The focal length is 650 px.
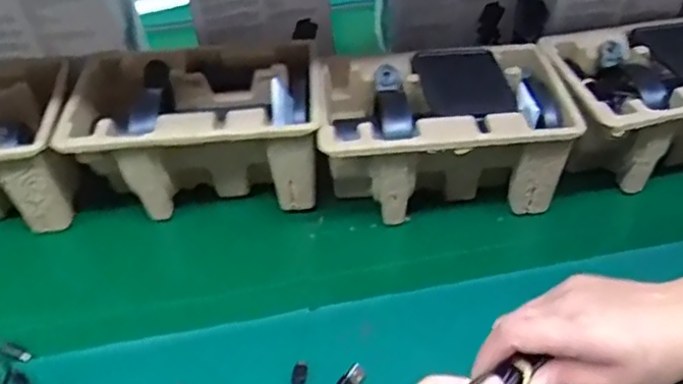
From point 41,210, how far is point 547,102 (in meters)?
0.464

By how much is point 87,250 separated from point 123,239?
38 mm

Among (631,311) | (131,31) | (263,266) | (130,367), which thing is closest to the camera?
(631,311)

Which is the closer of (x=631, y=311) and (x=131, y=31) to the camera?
(x=631, y=311)

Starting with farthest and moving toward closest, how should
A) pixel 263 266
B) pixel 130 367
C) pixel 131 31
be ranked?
pixel 131 31 → pixel 263 266 → pixel 130 367

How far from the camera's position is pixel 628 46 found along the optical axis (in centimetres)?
64.6

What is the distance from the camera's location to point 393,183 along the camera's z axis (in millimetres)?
576

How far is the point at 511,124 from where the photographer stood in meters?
0.542

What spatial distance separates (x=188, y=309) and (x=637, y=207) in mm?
451

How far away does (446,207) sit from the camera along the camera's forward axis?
2.043ft

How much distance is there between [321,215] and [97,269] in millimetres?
229

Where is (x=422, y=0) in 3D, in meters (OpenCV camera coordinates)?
(0.088, -0.207, 0.700)

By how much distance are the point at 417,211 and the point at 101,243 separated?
310mm

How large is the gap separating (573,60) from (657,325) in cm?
35.7

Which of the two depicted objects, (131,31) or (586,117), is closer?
(586,117)

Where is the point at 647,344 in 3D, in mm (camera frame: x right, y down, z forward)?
(161, 80, 340)

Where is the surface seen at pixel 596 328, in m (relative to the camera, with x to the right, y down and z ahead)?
(0.137, 0.073, 0.347)

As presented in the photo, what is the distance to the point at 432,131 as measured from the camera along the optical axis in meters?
0.554

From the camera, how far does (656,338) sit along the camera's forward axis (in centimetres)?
33.9

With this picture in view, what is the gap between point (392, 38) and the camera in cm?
79.4

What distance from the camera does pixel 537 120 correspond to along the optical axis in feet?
1.873

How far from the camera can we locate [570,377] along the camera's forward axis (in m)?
0.360

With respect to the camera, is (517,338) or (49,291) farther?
(49,291)
